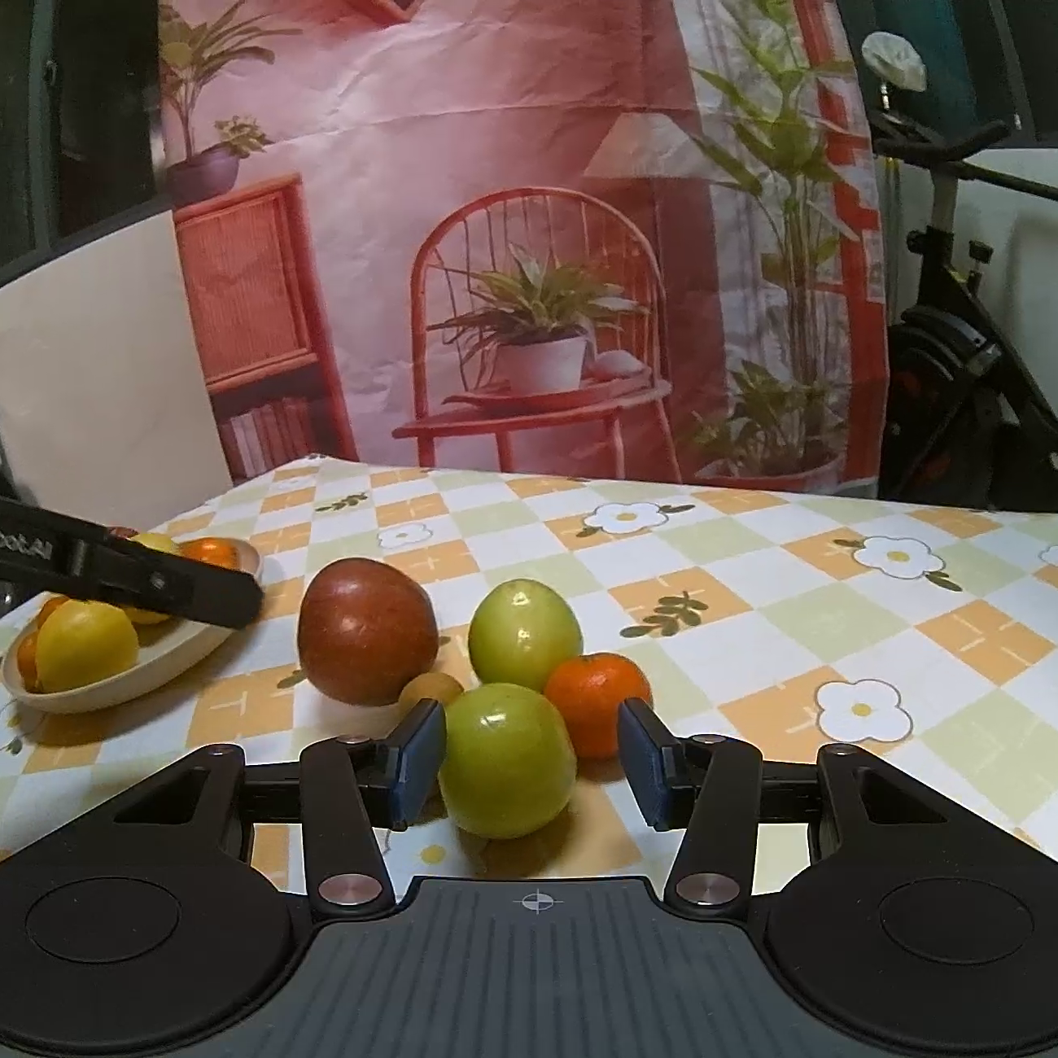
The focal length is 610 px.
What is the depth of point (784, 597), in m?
0.283
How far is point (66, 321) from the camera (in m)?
0.910
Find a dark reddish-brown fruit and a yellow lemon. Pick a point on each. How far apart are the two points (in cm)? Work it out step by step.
Dark reddish-brown fruit: at (365, 633), depth ≈ 22.4 cm
Yellow lemon: at (85, 644), depth ≈ 24.5 cm
Offset in the image plane ≈ 16.3 cm
Depth offset = 24.5 − 22.4 = 2.1 cm
Distance = √(offset in the image plane² + depth offset²) = √(16.3² + 2.1²) = 16.4 cm
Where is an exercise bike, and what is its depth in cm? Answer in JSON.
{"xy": [972, 431], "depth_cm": 92.7}
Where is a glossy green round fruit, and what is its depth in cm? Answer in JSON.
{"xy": [510, 762], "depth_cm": 15.4}
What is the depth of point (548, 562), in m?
0.355
